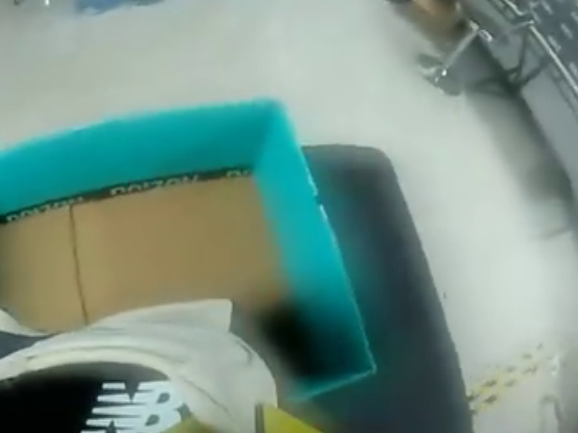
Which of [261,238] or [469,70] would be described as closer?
[261,238]

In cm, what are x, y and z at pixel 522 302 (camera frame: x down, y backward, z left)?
(39.9, -156.6, -129.1)

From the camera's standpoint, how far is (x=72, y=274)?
36.7cm

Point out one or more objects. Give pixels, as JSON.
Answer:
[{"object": "shoe", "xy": [42, 430]}]

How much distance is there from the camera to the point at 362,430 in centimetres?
38.9

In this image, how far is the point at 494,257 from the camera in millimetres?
1609

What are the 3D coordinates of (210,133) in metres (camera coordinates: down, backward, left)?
(-0.091, -0.364, 0.082)

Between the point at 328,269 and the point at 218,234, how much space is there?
0.173 m

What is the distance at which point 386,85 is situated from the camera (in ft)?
6.199

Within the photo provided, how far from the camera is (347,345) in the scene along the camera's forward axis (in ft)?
0.968

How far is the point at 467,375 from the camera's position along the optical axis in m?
1.308

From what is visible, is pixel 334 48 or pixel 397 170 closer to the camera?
pixel 397 170

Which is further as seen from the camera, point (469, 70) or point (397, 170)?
point (469, 70)

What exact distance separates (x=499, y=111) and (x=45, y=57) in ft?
9.577

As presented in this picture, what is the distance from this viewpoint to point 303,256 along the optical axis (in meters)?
0.368

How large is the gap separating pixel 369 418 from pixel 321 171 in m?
0.357

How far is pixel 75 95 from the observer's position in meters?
1.348

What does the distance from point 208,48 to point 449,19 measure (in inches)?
70.93
